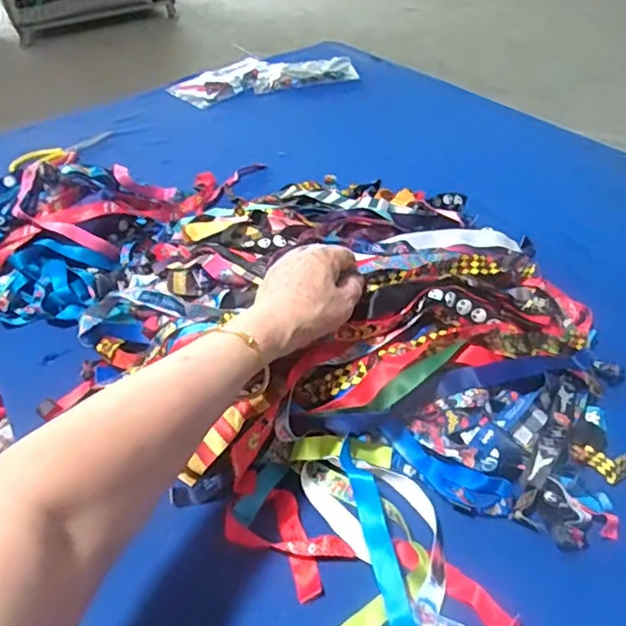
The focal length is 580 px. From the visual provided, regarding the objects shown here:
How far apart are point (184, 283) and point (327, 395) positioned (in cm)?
19.7

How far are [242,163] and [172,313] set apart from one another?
0.554m

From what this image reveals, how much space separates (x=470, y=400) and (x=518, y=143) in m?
0.709

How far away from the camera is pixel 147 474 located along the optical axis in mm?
355

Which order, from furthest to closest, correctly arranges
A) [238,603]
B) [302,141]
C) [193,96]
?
[193,96] → [302,141] → [238,603]

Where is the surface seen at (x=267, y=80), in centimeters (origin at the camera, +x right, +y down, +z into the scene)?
(-10.7, -54.1, 133.9)

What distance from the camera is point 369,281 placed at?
570mm

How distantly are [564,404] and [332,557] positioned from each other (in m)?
0.266

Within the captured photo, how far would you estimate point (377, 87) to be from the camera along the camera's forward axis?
128.5 cm

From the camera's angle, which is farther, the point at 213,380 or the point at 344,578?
the point at 344,578

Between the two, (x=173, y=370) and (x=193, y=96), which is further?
(x=193, y=96)

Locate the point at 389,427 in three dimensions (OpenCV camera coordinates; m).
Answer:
(0.074, 0.111, 0.557)

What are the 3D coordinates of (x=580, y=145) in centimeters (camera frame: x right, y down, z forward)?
(47.5, -29.7, 102.1)

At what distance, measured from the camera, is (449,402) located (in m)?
0.540

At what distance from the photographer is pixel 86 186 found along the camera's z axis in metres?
0.762

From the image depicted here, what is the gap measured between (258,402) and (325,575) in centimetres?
15.9

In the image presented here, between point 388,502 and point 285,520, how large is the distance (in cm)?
9.3

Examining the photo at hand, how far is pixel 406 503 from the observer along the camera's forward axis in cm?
50.2

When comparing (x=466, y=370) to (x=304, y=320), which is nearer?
(x=304, y=320)

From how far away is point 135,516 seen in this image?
0.354m

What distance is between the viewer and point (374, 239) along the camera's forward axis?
2.167ft

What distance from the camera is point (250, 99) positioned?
1.285 meters

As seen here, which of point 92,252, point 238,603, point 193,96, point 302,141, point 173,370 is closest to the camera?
point 173,370
